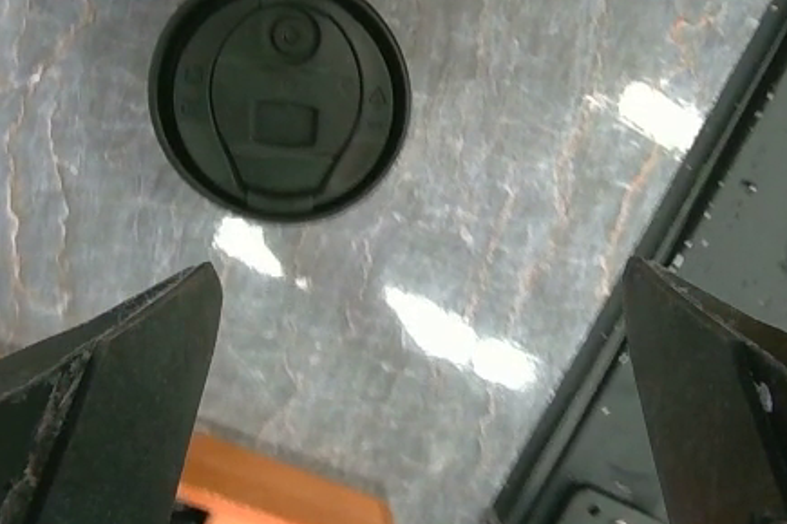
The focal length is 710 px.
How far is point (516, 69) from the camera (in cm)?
35.3
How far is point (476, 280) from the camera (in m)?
0.364
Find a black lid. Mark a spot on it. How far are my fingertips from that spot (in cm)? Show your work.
Where the fingertips would meet: at (418, 281), depth ~ 14.9 cm
Black lid: at (277, 71), depth ~ 23.0 cm
Forward = object depth - fingertip depth = 23.0 - 14.9 = 8.1 cm
Right of the fingertips ~ -4.7 cm
Down from the fingertips ~ -5.8 cm
Distance = sqrt(forward**2 + right**2 + down**2) = sqrt(8.1**2 + (-4.7)**2 + (-5.8)**2) = 11.0 cm
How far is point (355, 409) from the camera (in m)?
0.361
